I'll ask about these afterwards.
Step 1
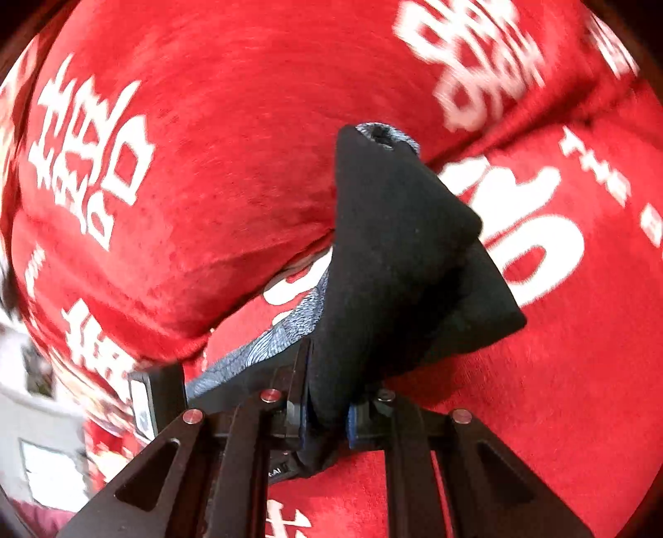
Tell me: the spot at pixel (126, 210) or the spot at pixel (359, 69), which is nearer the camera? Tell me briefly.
The closer one is the spot at pixel (359, 69).

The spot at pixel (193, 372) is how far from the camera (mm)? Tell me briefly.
418 mm.

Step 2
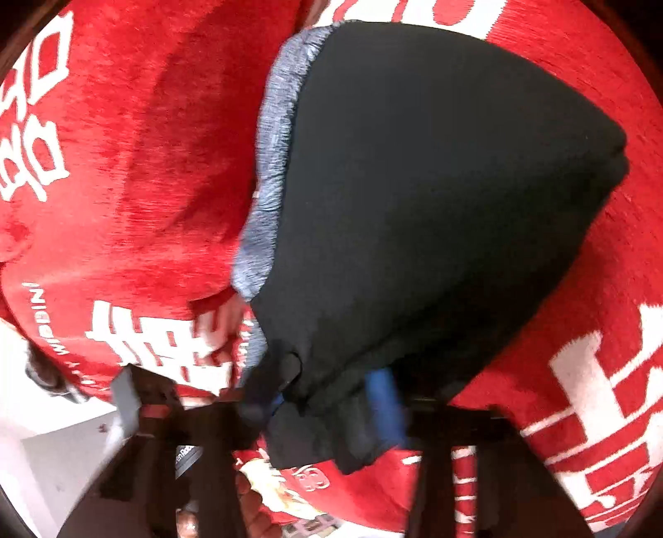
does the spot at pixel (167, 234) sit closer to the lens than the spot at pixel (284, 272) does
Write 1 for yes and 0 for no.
0

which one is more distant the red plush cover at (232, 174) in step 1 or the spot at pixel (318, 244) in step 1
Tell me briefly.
The spot at pixel (318, 244) in step 1.

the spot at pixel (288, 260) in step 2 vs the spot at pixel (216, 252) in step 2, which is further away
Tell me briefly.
The spot at pixel (216, 252) in step 2 is further.

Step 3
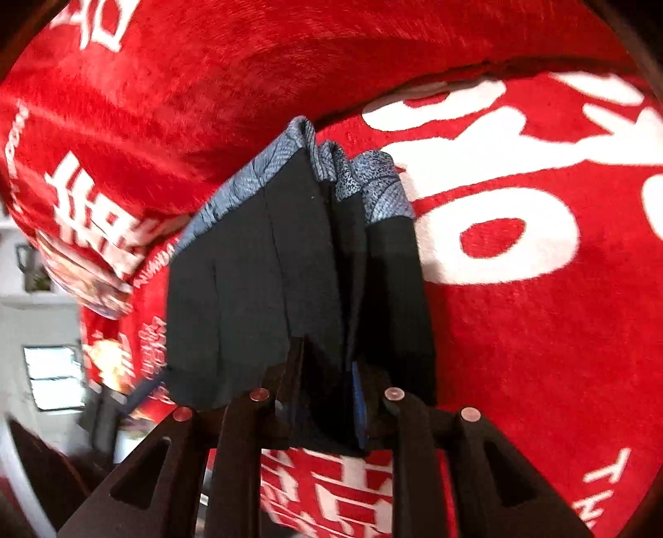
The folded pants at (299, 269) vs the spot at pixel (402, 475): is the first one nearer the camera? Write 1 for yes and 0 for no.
0

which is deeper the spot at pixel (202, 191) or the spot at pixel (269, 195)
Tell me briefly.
The spot at pixel (202, 191) is the more distant one.

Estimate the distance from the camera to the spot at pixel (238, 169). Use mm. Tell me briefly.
That's 281 mm.

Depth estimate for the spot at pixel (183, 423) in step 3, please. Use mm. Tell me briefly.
Around 61 mm.

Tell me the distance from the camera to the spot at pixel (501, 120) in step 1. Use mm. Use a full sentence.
The spot at pixel (501, 120) in step 1 sits about 181 mm away.

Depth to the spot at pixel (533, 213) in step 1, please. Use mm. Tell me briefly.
Its depth is about 167 mm.

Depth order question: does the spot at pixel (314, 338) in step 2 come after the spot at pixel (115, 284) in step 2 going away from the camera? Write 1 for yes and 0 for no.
0

